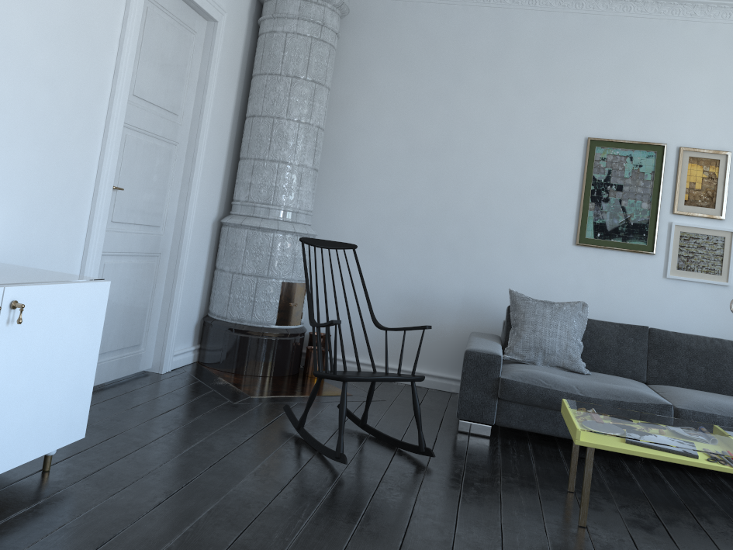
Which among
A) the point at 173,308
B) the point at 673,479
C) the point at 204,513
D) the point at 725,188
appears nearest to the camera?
the point at 204,513

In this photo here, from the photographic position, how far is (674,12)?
4.88 metres

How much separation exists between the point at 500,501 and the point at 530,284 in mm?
2300

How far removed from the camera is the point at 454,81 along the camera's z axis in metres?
5.21

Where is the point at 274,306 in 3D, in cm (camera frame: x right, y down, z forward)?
(-65, 21, 488)

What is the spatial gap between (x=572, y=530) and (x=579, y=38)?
11.9 ft

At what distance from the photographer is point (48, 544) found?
2.16 metres

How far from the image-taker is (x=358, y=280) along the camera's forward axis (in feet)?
17.7

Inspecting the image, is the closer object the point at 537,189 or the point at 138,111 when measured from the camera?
the point at 138,111

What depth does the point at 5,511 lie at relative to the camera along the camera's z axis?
7.67ft

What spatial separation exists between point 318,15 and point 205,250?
6.26 feet

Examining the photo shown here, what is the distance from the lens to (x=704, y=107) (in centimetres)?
488

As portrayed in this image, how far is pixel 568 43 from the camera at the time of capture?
5.04 metres

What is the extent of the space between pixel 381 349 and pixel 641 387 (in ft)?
6.31

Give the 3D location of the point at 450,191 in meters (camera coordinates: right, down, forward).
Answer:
(0.65, -0.64, 5.24)

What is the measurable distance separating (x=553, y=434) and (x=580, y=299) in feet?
4.53

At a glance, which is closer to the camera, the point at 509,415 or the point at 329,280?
the point at 509,415

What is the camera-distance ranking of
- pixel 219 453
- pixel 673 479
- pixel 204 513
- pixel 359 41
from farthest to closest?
pixel 359 41 → pixel 673 479 → pixel 219 453 → pixel 204 513

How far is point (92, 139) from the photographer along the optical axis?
11.1 ft

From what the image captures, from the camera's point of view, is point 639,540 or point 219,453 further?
point 219,453

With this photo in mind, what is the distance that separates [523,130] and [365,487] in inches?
123

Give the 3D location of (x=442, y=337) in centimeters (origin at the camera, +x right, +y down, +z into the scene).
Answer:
(58, 47, 528)

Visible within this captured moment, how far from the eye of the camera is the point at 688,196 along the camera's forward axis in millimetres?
4918
